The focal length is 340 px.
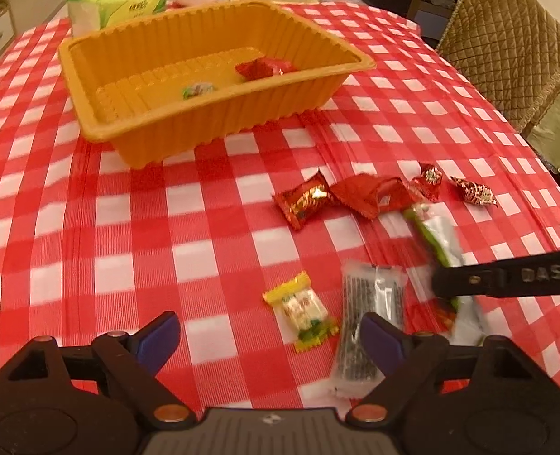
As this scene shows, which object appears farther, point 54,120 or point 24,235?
point 54,120

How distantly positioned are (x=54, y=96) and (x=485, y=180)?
20.17 inches

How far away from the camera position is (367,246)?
0.812 ft

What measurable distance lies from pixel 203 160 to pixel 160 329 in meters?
0.190

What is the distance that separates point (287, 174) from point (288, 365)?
0.514ft

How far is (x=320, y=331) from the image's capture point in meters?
0.197

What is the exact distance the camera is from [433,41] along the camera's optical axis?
2816mm

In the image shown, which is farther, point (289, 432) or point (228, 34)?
point (228, 34)

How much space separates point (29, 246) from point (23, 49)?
17.86 inches

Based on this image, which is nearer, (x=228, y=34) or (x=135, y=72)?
(x=135, y=72)

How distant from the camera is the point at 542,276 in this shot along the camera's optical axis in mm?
115

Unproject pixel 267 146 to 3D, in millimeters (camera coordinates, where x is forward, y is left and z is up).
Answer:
(299, 11, 73)

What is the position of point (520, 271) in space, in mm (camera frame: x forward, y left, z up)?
(126, -111, -20)

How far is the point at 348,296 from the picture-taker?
0.679 feet

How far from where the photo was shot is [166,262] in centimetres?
21.8

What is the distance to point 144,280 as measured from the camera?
0.208 metres

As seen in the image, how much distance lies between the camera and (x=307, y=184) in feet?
0.830
